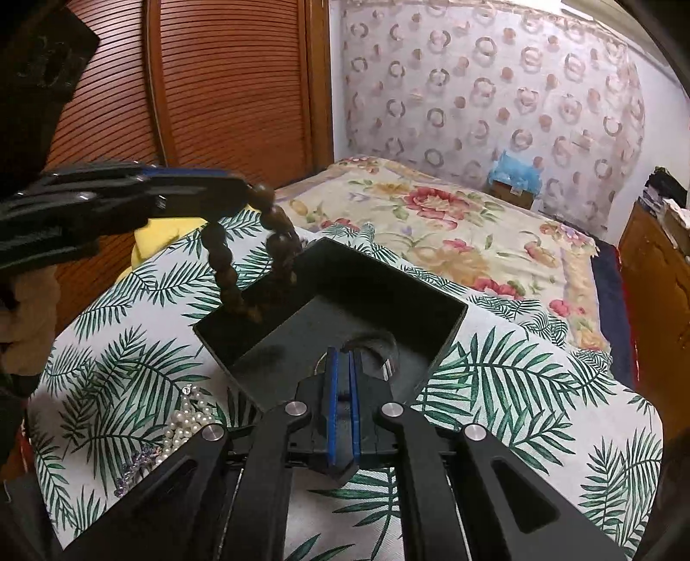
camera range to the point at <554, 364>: 16.9 centimetres.
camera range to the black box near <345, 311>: 22.8 centimetres.
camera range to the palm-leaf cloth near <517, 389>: 16.4 centimetres.
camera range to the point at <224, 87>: 66.3 centimetres.
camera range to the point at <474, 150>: 151.3 centimetres.
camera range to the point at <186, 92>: 55.5 centimetres.
